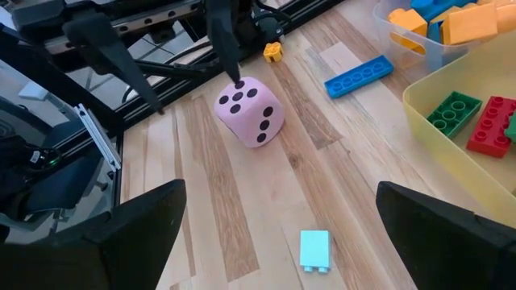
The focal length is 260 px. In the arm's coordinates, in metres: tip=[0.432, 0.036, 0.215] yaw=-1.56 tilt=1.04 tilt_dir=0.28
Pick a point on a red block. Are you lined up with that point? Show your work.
Red block: at (488, 142)
Spot straight below the gripper: (356, 277)
Offset right in the image ≈ 0.160 m
Offset up in the image ≈ 0.115 m
Image right, in the arm's axes = (cos(yaw), sin(yaw)) = (cos(-1.56), sin(-1.56)) = (0.011, -1.000)
Image up, in the arm's axes = (-sin(yaw), cos(yaw)) = (1.000, 0.011)
Move = offset right * image right + offset up * image up = 0.160 * (0.011, -1.000) + 0.115 * (1.000, 0.011) = (0.117, -0.159) m
Goal = tip + move = (0.432, 0.036) + (0.117, -0.159) = (0.549, -0.123) m
Distance to move = sqrt(0.117^2 + (-0.159)^2) = 0.197 m
Lined up (within 0.02 m)? 0.197 >= 0.02, so no
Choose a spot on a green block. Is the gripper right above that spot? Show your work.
Green block: at (455, 111)
Spot straight below the gripper: (356, 277)
Offset right in the image ≈ 0.148 m
Offset up in the image ≈ 0.161 m
Image right, in the arm's axes = (cos(yaw), sin(yaw)) = (cos(-1.56), sin(-1.56)) = (0.011, -1.000)
Image up, in the arm's axes = (-sin(yaw), cos(yaw)) = (1.000, 0.011)
Move = offset right * image right + offset up * image up = 0.148 * (0.011, -1.000) + 0.161 * (1.000, 0.011) = (0.163, -0.146) m
Goal = tip + move = (0.432, 0.036) + (0.163, -0.146) = (0.595, -0.110) m
Distance to move = sqrt(0.163^2 + (-0.146)^2) = 0.219 m
Lined up (within 0.02 m)? 0.219 >= 0.02, so no
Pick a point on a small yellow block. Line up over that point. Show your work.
Small yellow block: at (272, 52)
Spot straight below the gripper: (356, 277)
Offset right in the image ≈ -0.071 m
Offset up in the image ≈ 0.389 m
Image right, in the arm's axes = (cos(yaw), sin(yaw)) = (cos(-1.56), sin(-1.56)) = (0.011, -1.000)
Image up, in the arm's axes = (-sin(yaw), cos(yaw)) = (1.000, 0.011)
Move = offset right * image right + offset up * image up = -0.071 * (0.011, -1.000) + 0.389 * (1.000, 0.011) = (0.388, 0.075) m
Goal = tip + move = (0.432, 0.036) + (0.388, 0.075) = (0.820, 0.111) m
Distance to move = sqrt(0.388^2 + 0.075^2) = 0.395 m
Lined up before the move (within 0.02 m)? 0.395 >= 0.02, so no
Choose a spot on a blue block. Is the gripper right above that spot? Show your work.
Blue block: at (373, 69)
Spot straight below the gripper: (356, 277)
Offset right in the image ≈ 0.084 m
Offset up in the image ≈ 0.275 m
Image right, in the arm's axes = (cos(yaw), sin(yaw)) = (cos(-1.56), sin(-1.56)) = (0.011, -1.000)
Image up, in the arm's axes = (-sin(yaw), cos(yaw)) = (1.000, 0.011)
Move = offset right * image right + offset up * image up = 0.084 * (0.011, -1.000) + 0.275 * (1.000, 0.011) = (0.276, -0.081) m
Goal = tip + move = (0.432, 0.036) + (0.276, -0.081) = (0.708, -0.045) m
Distance to move = sqrt(0.276^2 + (-0.081)^2) = 0.288 m
Lined up (within 0.02 m)? 0.288 >= 0.02, so no
